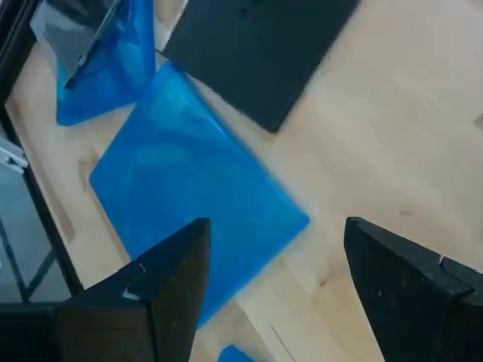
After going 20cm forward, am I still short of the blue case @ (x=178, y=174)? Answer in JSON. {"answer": false}
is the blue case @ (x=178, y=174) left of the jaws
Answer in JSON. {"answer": true}
